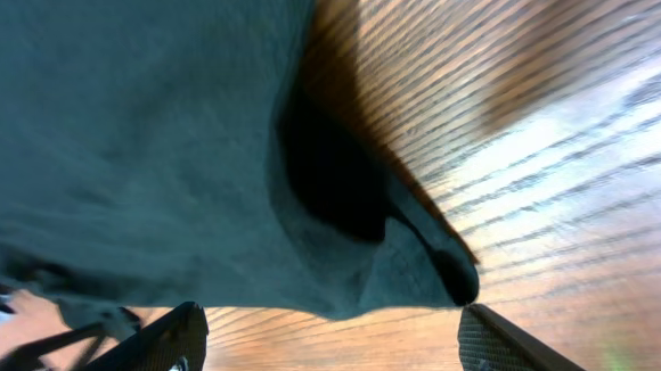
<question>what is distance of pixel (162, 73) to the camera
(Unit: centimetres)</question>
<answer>13.2 centimetres</answer>
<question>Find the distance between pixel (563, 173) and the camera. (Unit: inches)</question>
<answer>4.3 inches</answer>
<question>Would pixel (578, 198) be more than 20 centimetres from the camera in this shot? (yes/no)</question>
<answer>no</answer>
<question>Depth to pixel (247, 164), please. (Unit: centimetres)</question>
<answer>14.8 centimetres</answer>
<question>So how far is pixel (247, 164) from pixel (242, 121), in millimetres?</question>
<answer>20 millimetres</answer>
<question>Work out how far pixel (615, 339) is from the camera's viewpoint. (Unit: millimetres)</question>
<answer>144 millimetres</answer>
